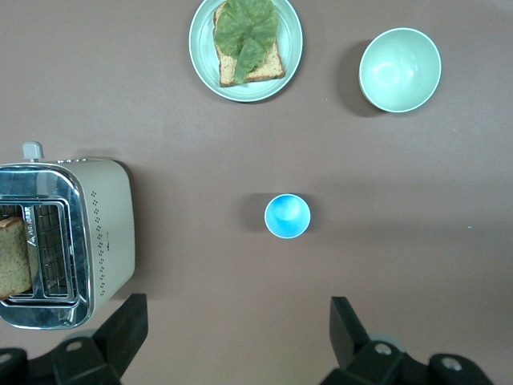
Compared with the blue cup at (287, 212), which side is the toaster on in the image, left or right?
Left
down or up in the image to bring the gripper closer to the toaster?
Up
